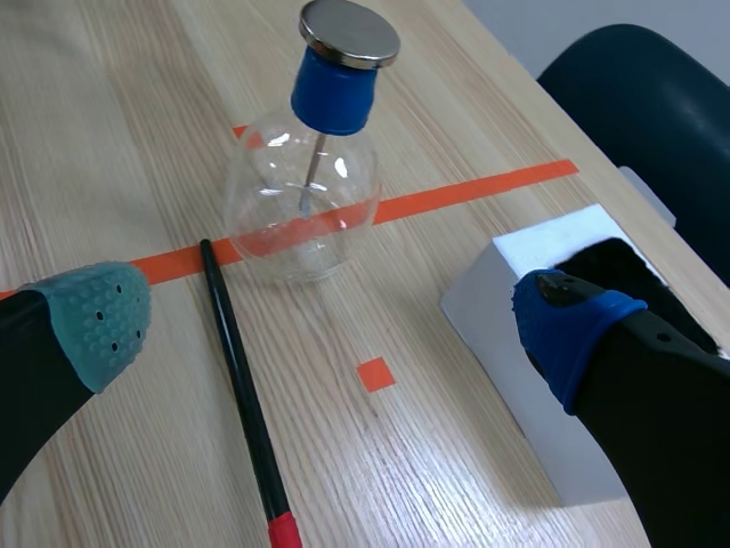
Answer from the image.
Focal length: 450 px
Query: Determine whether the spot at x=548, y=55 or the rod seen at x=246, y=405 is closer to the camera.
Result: The rod seen at x=246, y=405
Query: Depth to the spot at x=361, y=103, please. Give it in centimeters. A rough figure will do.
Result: 21 cm
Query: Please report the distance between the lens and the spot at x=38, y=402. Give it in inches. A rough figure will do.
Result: 3 in
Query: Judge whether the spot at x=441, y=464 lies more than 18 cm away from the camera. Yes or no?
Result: Yes
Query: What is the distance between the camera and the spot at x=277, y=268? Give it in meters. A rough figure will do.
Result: 0.27 m
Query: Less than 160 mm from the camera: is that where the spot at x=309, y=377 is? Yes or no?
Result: No
